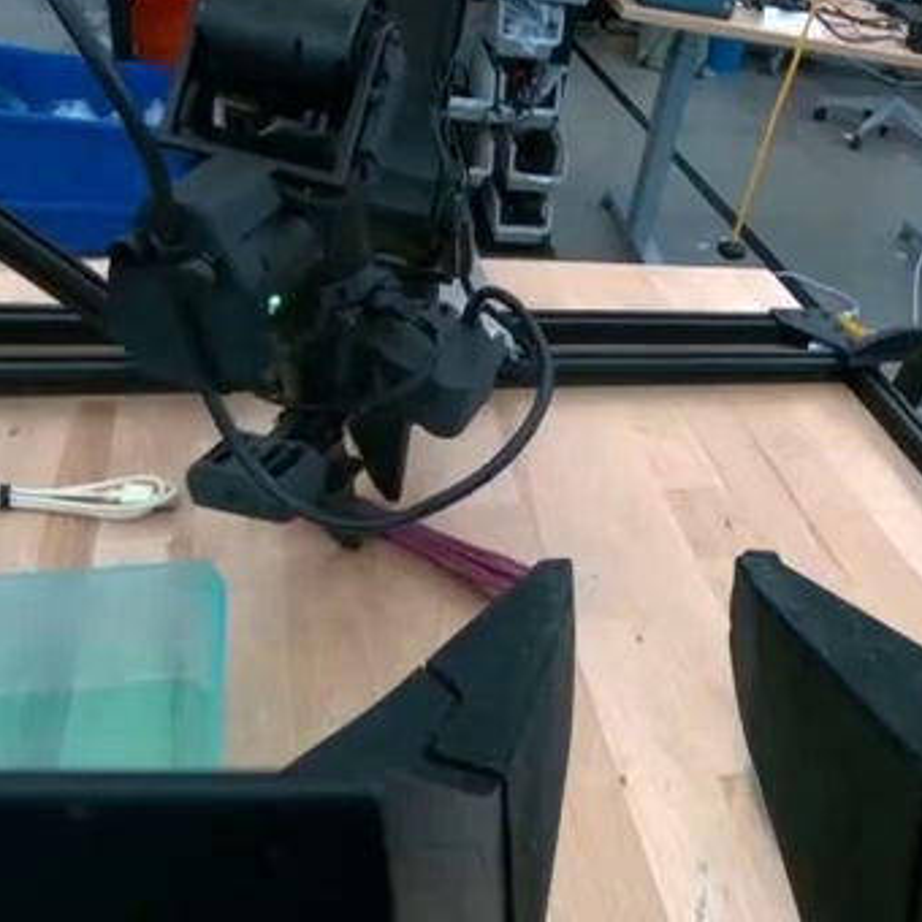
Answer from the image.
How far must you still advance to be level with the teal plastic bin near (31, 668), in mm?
231
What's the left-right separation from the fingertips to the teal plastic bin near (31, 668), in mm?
left: 248
